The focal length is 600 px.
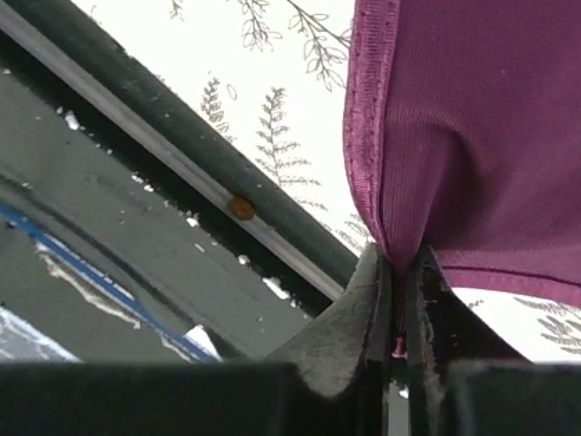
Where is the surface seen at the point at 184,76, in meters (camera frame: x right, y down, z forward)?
(-0.030, -0.042, 0.182)

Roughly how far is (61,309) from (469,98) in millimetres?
206

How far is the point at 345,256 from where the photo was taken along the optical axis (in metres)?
0.207

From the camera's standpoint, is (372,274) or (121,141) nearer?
(372,274)

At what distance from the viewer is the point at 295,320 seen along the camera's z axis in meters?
0.234

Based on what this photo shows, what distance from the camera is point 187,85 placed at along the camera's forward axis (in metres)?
0.183

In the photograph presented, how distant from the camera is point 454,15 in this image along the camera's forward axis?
0.415 ft

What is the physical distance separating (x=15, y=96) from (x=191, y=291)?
0.091 meters

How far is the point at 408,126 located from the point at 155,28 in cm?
8.3

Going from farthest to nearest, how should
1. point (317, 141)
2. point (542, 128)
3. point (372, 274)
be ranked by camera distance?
1. point (317, 141)
2. point (542, 128)
3. point (372, 274)

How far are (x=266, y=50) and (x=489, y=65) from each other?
6.3cm

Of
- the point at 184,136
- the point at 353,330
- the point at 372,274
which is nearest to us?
the point at 353,330

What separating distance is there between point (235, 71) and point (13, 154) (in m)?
0.098

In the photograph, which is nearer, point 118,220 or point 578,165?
point 578,165

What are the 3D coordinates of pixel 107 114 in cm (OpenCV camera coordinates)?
(-5.8, -3.4, 20.6)

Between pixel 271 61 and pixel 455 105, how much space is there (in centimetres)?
5.7

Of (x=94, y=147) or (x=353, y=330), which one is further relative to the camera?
(x=94, y=147)

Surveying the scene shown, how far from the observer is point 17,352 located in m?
0.316

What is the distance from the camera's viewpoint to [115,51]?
7.35 inches

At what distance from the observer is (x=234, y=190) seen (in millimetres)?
208

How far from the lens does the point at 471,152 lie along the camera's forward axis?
14.5 centimetres

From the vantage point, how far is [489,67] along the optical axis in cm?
13.2

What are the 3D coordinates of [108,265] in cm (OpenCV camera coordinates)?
(-6.9, 1.8, 25.2)
